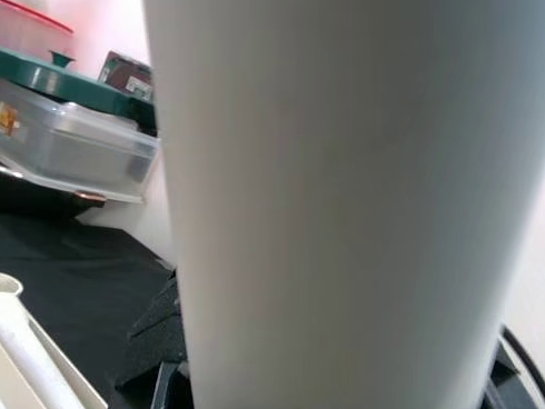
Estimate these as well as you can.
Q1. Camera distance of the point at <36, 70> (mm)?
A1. Roughly 768 millimeters

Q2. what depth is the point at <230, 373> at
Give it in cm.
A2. Roughly 6.0 centimeters

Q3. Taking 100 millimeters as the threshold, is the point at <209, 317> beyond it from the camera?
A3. No

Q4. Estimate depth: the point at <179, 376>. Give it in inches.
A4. Roughly 2.7 inches

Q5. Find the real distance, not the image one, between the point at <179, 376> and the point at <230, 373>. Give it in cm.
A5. Roughly 1.2 centimeters

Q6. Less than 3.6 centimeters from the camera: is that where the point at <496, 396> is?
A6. No

